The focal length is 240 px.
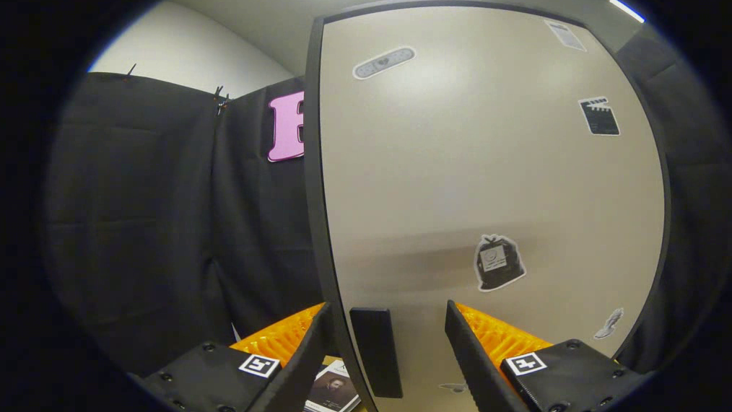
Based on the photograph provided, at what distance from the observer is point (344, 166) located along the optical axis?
19.2 cm

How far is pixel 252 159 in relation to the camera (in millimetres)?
846

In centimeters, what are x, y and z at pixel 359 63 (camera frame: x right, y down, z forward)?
(-1.0, -15.9, 18.6)

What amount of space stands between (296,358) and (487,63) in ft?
0.904

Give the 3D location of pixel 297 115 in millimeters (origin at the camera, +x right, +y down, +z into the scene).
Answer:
(-288, -415, 846)

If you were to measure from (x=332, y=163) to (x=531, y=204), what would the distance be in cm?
17.2

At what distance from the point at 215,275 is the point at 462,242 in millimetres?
1039

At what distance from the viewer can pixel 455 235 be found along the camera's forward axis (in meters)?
0.167

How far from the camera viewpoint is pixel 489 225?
159mm

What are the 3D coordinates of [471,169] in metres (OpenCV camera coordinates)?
(0.081, -0.033, 0.163)

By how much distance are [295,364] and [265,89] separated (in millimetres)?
1134

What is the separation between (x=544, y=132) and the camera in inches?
5.58

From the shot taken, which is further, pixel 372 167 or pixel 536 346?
pixel 372 167

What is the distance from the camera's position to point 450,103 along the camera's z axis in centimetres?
16.5

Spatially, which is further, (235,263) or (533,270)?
(235,263)

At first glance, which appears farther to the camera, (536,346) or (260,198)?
(260,198)

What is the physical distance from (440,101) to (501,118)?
5.4 cm

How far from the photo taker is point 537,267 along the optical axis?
0.147m

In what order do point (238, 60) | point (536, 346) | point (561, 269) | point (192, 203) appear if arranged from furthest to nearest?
point (238, 60) → point (192, 203) → point (561, 269) → point (536, 346)

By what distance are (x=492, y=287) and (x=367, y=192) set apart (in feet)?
0.457

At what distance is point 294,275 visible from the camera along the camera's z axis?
84.3cm

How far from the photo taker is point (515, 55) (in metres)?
0.142

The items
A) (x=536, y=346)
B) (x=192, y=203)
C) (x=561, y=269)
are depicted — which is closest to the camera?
(x=536, y=346)
